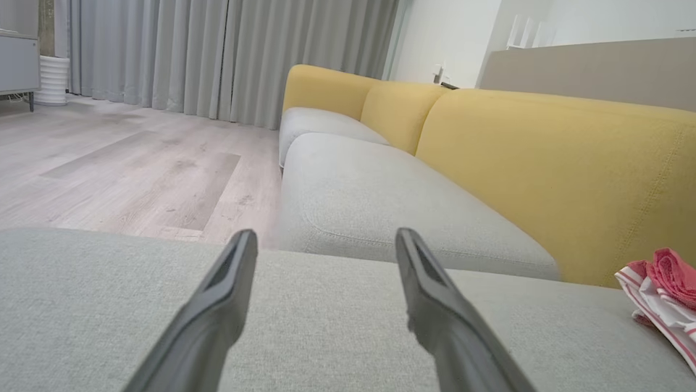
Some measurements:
1. depth check: the spot at pixel x=78, y=33 vs the spot at pixel x=435, y=56, which is farther
spot at pixel x=78, y=33
2. How far would I have to move to get from the spot at pixel x=435, y=56 to the spot at pixel x=637, y=351 in a straight line in m? No need to be exact. Number only.
2.4
3. How far is the spot at pixel x=269, y=188 from me, looking through this camera in m? No need to be exact. Number only.
1.8
4. Which of the spot at pixel x=562, y=35 and the spot at pixel x=660, y=19 is at the greater distance from the camera?
spot at pixel x=562, y=35
